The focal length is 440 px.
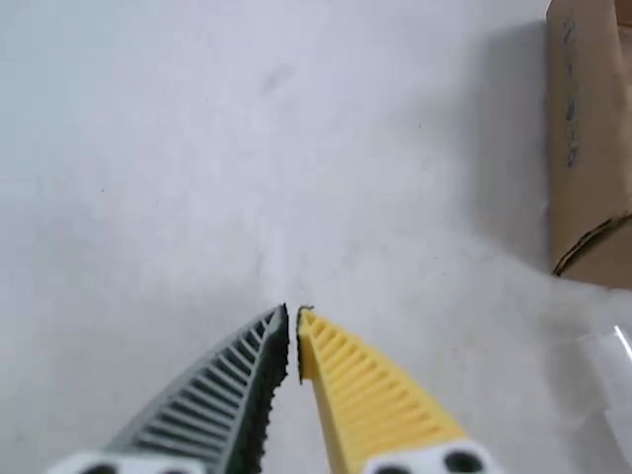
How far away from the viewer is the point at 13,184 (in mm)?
206

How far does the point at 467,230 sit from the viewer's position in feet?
0.622

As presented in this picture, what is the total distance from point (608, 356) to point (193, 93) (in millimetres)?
214

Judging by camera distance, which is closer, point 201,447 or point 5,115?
point 201,447

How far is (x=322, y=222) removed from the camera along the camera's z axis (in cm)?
19.3

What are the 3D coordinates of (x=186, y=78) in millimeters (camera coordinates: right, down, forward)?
(-69, -84, 235)

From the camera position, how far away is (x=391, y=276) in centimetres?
18.1

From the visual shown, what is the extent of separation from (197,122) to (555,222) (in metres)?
0.168

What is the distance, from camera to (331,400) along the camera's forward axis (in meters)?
0.093

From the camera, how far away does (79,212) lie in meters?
0.198

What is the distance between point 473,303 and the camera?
0.573ft

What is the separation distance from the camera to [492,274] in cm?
18.0

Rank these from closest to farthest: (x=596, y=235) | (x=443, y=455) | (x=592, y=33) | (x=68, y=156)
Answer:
(x=443, y=455) → (x=596, y=235) → (x=592, y=33) → (x=68, y=156)

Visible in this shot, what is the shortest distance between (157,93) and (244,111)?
4.8 centimetres

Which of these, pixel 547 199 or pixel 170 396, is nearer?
pixel 170 396

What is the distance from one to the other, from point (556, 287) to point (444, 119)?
3.67 inches

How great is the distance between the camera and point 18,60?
245mm

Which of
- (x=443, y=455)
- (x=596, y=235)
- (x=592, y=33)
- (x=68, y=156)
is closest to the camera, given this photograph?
(x=443, y=455)

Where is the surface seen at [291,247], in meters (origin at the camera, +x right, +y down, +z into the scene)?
(-0.011, 0.004, 0.188)

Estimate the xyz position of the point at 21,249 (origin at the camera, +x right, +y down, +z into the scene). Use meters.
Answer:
(-0.126, 0.005, 0.190)

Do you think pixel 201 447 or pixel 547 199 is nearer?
pixel 201 447

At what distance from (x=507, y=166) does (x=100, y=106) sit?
201mm

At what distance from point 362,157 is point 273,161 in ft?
0.138
